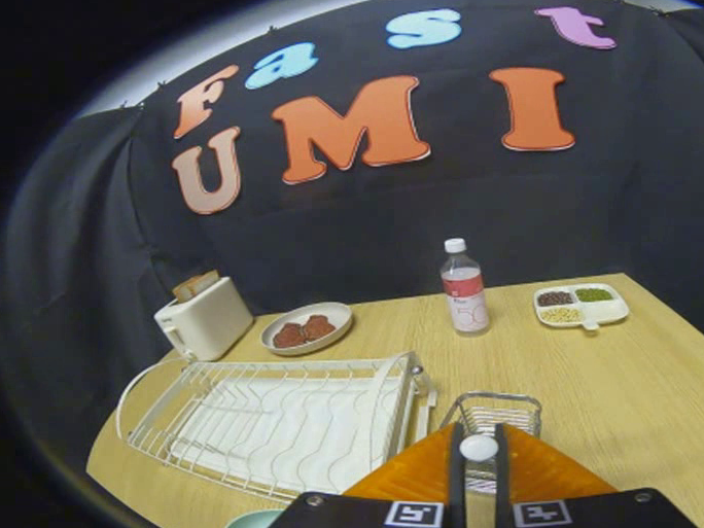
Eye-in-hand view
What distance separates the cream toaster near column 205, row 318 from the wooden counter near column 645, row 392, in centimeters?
76.6

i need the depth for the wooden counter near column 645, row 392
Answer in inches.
9.6

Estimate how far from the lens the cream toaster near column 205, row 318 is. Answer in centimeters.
66.2

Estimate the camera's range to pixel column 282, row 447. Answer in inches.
13.9

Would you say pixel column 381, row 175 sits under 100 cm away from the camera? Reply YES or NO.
YES

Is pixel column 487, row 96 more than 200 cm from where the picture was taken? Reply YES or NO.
NO

